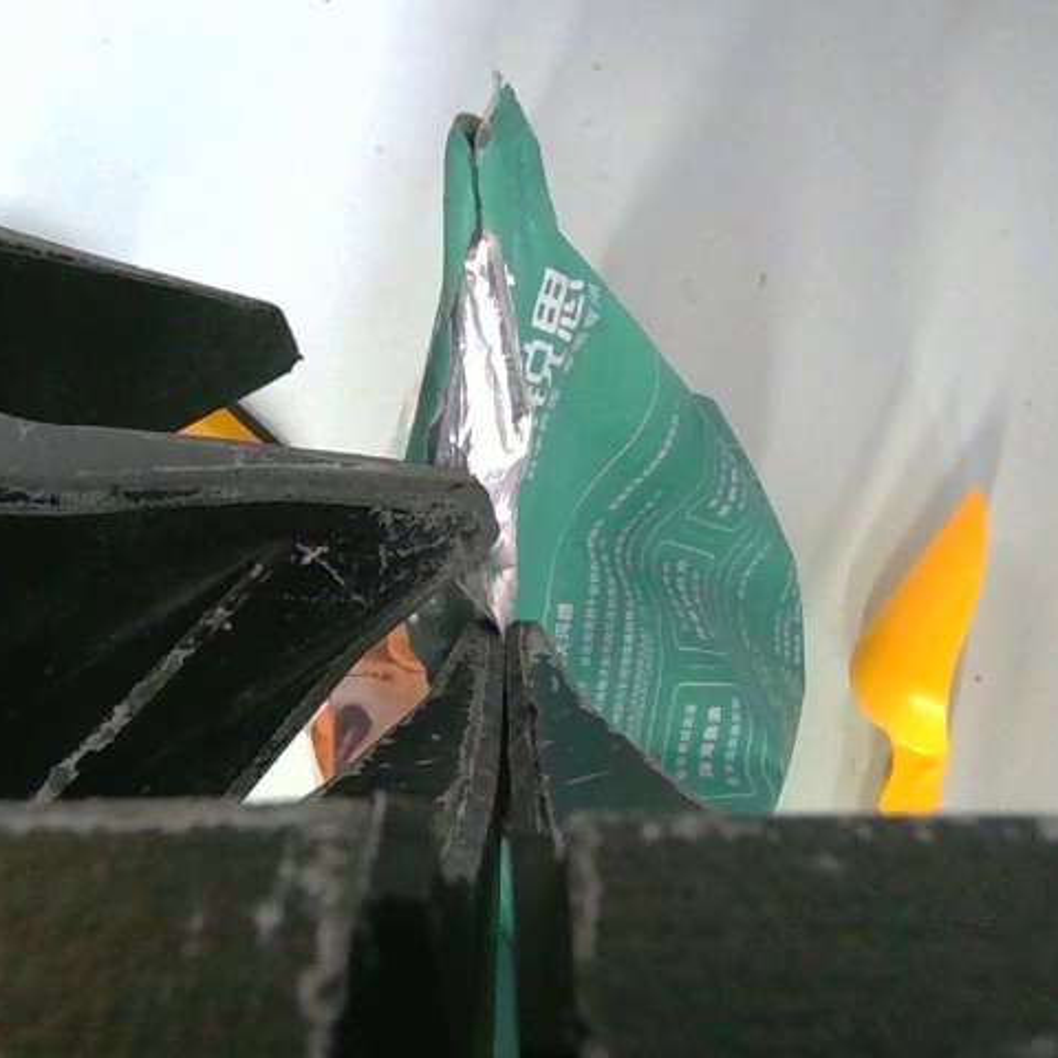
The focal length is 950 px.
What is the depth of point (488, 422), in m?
0.14
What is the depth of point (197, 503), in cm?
10.3
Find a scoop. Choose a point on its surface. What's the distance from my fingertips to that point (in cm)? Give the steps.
Where the fingertips would meet: at (506, 642), depth ≈ 14.9 cm
Scoop: at (909, 649), depth ≈ 41.1 cm
Forward = object depth - fingertip depth = 41.1 - 14.9 = 26.2 cm
Right of the fingertips ≈ 17.4 cm
Down from the fingertips ≈ 3.3 cm
Total distance = √(forward² + right² + down²) = √(26.2² + 17.4² + 3.3²) = 31.6 cm
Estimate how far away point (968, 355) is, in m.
0.49
